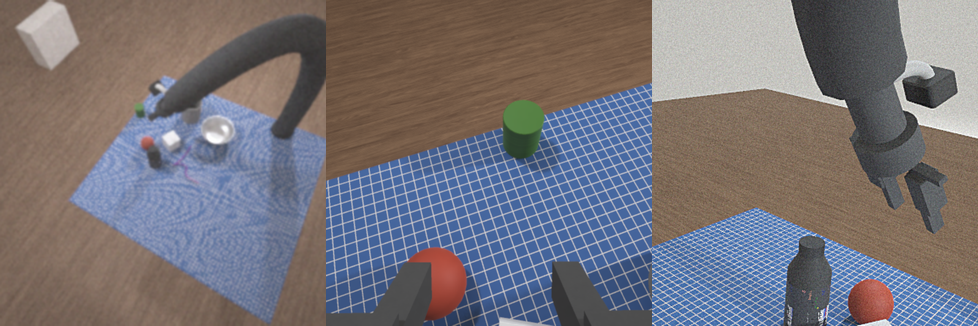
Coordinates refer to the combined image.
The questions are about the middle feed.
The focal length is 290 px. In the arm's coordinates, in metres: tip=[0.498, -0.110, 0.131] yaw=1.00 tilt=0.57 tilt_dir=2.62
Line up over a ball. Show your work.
Ball: at (443, 280)
Going straight down, the gripper lands at: (497, 289)
Offset right in the image ≈ -0.041 m
Offset up in the image ≈ 0.005 m
Image right, in the arm's axes = (cos(yaw), sin(yaw)) = (cos(1.00), sin(1.00)) = (0.540, 0.841)
Image up, in the arm's axes = (-sin(yaw), cos(yaw)) = (-0.841, 0.540)
Move = offset right × image right + offset up × image up = -0.041 × (0.540, 0.841) + 0.005 × (-0.841, 0.540) = (-0.026, -0.032) m
New position = tip + move = (0.498, -0.110) + (-0.026, -0.032) = (0.472, -0.142) m
Length of the move = √((-0.026)² + (-0.032)²) = 0.041 m
Lined up before the move (within 0.02 m)? 0.041 ≥ 0.02, so no
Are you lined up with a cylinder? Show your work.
Cylinder: at (522, 128)
Going straight down, the gripper lands at: (497, 289)
Offset right in the image ≈ 0.026 m
Offset up in the image ≈ 0.141 m
Image right, in the arm's axes = (cos(yaw), sin(yaw)) = (cos(1.00), sin(1.00)) = (0.540, 0.841)
Image up, in the arm's axes = (-sin(yaw), cos(yaw)) = (-0.841, 0.540)
Move = offset right × image right + offset up × image up = 0.026 × (0.540, 0.841) + 0.141 × (-0.841, 0.540) = (-0.105, 0.098) m
New position = tip + move = (0.498, -0.110) + (-0.105, 0.098) = (0.393, -0.012) m
Length of the move = √((-0.105)² + 0.098²) = 0.144 m
Lined up (within 0.02 m)? 0.144 ≥ 0.02, so no
